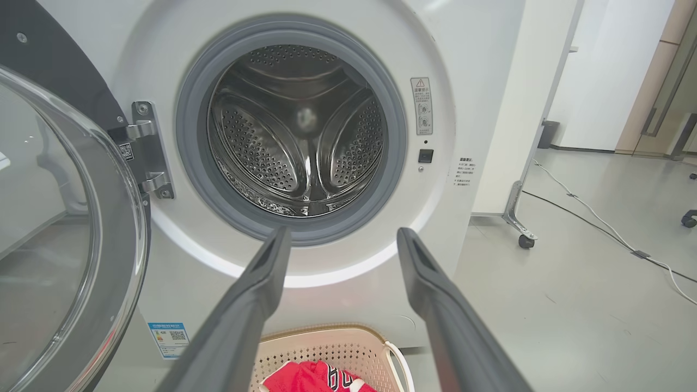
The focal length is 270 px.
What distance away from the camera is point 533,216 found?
4.153 ft

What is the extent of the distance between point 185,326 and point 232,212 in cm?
25.6

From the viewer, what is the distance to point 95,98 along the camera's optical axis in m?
0.25

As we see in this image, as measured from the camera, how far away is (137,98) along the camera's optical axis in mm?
324

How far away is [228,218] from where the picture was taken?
0.41 metres

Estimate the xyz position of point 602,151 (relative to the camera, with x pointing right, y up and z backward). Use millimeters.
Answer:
(2660, 602, -2685)

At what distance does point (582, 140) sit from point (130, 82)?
3.54 metres

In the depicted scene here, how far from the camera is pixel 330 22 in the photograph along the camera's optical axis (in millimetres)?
312

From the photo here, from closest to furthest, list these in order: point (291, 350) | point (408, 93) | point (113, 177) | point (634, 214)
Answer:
point (113, 177) < point (408, 93) < point (291, 350) < point (634, 214)

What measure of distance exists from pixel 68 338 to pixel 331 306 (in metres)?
0.36

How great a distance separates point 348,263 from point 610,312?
2.820ft

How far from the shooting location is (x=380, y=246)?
1.416ft

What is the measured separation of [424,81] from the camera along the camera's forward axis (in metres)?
0.33

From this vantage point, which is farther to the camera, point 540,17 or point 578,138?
point 578,138

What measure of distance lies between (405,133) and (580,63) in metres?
3.06

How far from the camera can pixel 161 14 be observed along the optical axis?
0.28m

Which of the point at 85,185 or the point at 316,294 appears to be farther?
the point at 316,294

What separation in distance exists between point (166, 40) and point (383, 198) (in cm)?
33.8

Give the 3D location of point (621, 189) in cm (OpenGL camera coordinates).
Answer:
(184.6, 12.6, -172.3)

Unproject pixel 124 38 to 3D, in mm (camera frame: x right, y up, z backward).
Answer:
(-254, 193, -286)

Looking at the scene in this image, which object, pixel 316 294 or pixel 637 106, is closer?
pixel 316 294

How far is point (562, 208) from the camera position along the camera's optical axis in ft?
4.50

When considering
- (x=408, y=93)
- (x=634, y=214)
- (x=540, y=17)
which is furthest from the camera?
(x=634, y=214)
